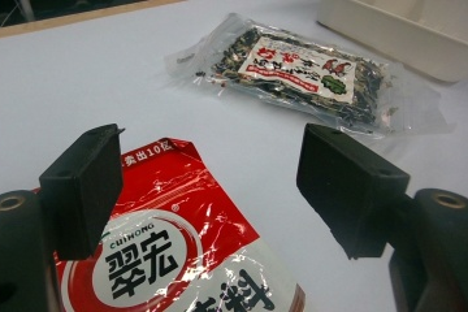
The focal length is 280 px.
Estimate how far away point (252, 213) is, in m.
0.205
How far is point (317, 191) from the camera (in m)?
0.097
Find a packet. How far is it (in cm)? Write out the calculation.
Pixel: (310, 77)
Edge pixels: (198, 44), (417, 111)
Apparent size = sqrt((417 - 198)^2 + (111 - 44)^2) = 229 px
True size: about 24.8 cm
Distance from the camera = focal length * true size / apparent size = 280 * 24.8 / 229 = 30.3 cm
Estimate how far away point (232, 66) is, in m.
0.310
